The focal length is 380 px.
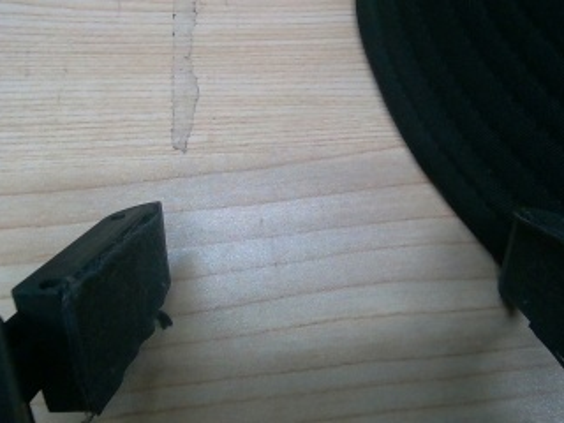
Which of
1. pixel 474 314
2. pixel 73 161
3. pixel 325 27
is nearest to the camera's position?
pixel 474 314

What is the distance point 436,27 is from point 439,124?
0.133 ft

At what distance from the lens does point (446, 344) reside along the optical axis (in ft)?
0.314

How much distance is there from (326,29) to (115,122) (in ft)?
0.275

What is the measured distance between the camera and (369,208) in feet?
0.371

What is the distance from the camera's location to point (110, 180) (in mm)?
118

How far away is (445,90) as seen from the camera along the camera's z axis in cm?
12.8

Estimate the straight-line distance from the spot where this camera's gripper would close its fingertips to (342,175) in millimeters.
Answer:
20

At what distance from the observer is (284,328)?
0.325 ft

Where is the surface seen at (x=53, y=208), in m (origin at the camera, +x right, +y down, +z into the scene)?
(-0.067, -0.001, 0.114)

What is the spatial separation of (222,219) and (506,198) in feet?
0.274

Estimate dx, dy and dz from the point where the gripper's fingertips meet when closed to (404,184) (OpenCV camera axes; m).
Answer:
(0.023, -0.016, 0.004)

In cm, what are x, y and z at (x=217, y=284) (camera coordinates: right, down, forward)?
(-1.7, 2.0, 10.5)

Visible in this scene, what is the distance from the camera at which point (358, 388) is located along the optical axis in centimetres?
9.2

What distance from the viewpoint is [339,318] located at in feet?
0.327

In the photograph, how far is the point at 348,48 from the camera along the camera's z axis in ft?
0.459

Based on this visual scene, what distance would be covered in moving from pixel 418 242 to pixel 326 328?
0.119 ft

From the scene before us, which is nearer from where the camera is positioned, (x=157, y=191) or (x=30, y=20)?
(x=157, y=191)

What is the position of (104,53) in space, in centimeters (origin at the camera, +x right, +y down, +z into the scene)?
(-6.4, -5.8, 14.2)

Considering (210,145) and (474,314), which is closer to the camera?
(474,314)

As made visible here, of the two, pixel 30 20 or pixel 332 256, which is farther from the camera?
pixel 30 20

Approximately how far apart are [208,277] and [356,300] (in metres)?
0.041

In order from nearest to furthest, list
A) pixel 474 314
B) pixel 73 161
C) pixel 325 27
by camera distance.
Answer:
1. pixel 474 314
2. pixel 73 161
3. pixel 325 27

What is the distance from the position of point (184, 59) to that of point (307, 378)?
114 mm

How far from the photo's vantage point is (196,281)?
10.5 cm

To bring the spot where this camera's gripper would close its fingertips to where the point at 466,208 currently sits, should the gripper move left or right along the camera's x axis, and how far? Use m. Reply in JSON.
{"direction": "right", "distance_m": 0.040}

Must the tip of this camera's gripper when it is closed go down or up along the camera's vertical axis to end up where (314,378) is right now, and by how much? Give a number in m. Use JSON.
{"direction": "down", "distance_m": 0.034}
